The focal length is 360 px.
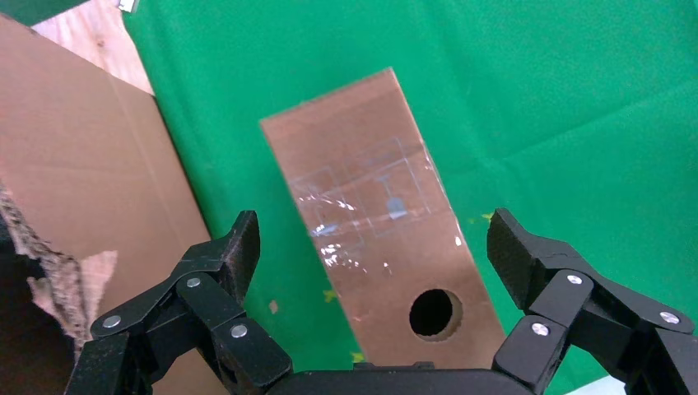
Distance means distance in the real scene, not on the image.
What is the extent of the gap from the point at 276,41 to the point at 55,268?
21.7 centimetres

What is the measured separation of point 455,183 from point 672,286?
0.237 m

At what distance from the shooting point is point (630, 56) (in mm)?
308

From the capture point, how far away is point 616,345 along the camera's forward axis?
99 millimetres

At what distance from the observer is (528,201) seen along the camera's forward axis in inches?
12.42

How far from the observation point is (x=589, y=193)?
0.319 meters

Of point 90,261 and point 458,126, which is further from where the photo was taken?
point 458,126

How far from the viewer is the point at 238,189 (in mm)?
299

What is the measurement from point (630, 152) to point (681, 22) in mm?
117

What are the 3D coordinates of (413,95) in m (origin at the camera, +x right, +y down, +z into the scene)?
(0.053, -0.089, 0.298)

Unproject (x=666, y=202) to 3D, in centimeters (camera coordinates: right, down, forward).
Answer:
(29.1, 0.1, 32.6)

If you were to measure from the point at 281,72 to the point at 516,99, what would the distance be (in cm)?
19.9

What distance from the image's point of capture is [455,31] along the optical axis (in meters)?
0.295

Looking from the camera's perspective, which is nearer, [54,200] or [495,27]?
[54,200]

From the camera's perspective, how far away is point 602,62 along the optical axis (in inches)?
12.08

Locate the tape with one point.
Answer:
[370, 202]

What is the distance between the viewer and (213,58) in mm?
285
